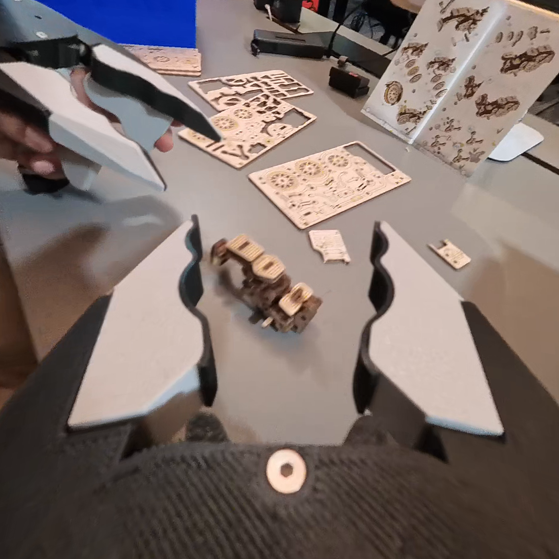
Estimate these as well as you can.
Point (48, 236) nearer to the lens than the folded instruction sheet at (470, 83)?
yes

Point (473, 78) nearer to the lens than point (78, 497)?
no

Point (259, 443) nearer to the lens than point (309, 174)?
yes

Point (79, 554) nearer to the lens than point (276, 293)?
yes

Straight-line distance, point (259, 443) to the folded instruction sheet at (470, 83)?
42.5 centimetres

